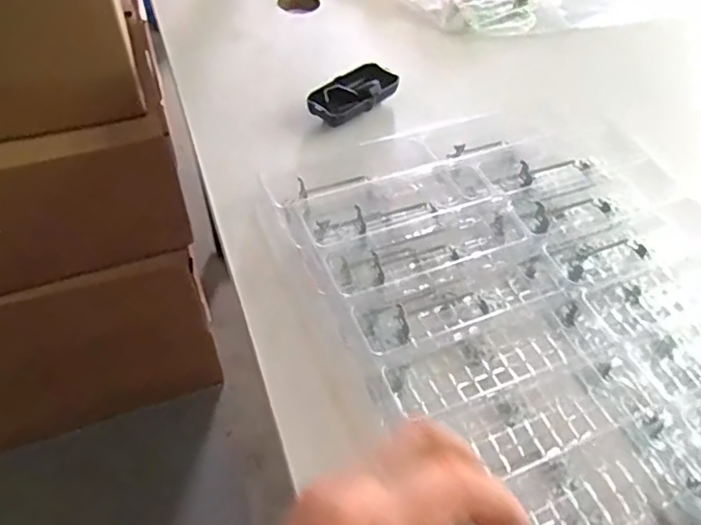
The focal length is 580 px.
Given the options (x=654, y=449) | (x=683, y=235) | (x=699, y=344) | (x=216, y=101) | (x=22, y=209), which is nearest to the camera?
(x=654, y=449)

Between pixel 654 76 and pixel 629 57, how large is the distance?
4.6 centimetres

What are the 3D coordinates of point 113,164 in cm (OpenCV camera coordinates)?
(-31.9, -13.2, 79.7)

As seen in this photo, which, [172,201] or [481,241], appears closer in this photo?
[481,241]

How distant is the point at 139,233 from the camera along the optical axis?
88.6 cm

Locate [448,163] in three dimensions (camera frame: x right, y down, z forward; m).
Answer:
(0.097, -0.098, 0.573)

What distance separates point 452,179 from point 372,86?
153mm

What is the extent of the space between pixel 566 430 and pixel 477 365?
7.4cm

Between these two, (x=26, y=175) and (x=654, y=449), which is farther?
(x=26, y=175)

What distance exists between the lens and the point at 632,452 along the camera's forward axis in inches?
15.06

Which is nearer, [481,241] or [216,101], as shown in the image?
[481,241]

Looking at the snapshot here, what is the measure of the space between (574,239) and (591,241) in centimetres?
1.5

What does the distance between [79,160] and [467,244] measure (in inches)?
21.47

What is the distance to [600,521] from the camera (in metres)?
0.35

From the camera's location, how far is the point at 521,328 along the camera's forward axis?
441 millimetres

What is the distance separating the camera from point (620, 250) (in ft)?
1.60

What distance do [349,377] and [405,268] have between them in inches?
3.92

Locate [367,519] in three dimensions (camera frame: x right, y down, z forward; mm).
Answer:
(6, 96, 216)

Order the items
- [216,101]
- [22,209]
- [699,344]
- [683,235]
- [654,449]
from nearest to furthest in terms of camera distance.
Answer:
1. [654,449]
2. [699,344]
3. [683,235]
4. [216,101]
5. [22,209]

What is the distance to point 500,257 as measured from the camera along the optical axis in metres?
0.48

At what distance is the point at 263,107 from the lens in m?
0.65

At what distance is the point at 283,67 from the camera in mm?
709

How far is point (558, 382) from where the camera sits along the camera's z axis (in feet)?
1.36
